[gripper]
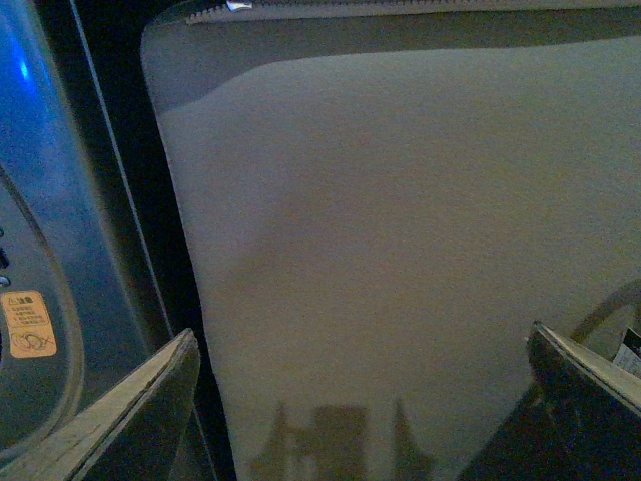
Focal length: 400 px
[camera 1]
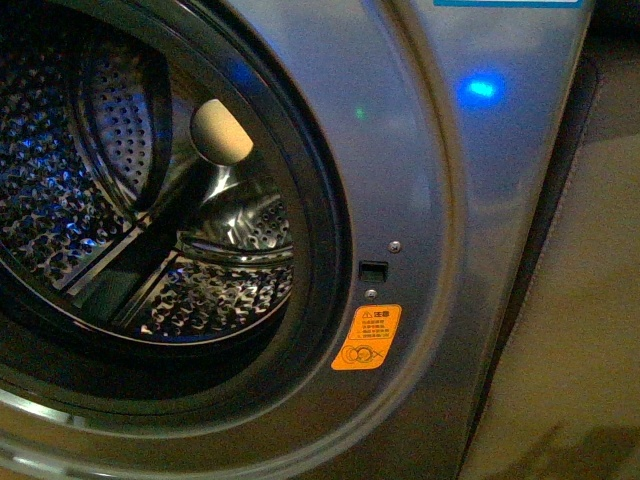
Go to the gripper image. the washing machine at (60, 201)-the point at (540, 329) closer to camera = The point at (540, 329).
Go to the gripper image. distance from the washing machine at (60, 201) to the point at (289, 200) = 13.0 centimeters.
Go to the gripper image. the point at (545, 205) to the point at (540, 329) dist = 16.5 centimeters.
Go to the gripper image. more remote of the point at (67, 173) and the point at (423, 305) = The point at (423, 305).
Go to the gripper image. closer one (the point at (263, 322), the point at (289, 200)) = The point at (289, 200).
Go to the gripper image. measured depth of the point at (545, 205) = 23.4 centimeters.
